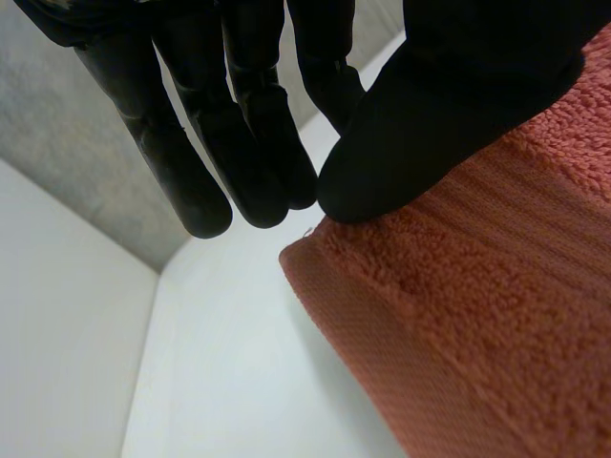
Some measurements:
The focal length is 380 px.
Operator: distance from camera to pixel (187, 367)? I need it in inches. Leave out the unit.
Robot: 13
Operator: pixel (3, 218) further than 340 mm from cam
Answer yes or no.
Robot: yes
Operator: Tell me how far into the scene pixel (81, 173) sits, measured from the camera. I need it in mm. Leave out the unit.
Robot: 562
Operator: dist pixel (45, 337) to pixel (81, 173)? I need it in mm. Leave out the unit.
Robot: 294
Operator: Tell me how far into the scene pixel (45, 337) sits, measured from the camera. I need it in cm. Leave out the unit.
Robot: 36
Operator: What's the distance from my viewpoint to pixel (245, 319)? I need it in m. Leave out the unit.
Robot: 0.33
